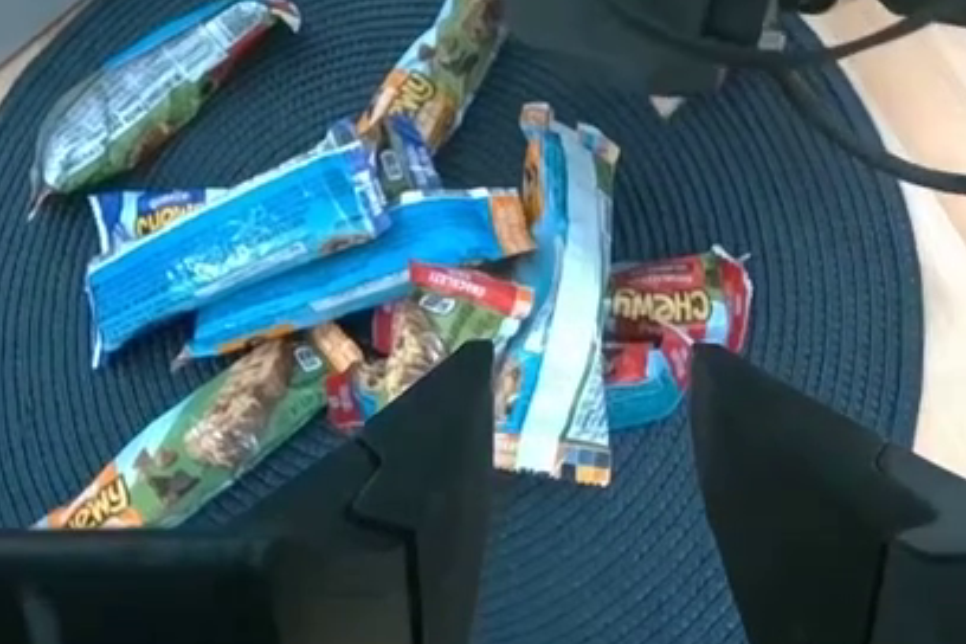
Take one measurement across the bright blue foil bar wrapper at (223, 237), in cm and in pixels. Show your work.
Real span: about 3.0 cm
Edge pixels: (209, 205), (245, 285)
Apparent span = sqrt((245 - 209)^2 + (285 - 205)^2) = 88 px
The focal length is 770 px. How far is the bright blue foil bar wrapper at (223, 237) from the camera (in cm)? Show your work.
Distance from the camera = focal length * real span / apparent span = 770 * 3.0 / 88 = 26.2 cm
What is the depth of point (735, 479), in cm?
8.7
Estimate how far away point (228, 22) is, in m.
0.302
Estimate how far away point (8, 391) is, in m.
0.294
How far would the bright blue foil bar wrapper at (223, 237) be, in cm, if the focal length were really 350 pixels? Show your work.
Distance from the camera = focal length * real span / apparent span = 350 * 3.0 / 88 = 11.9 cm
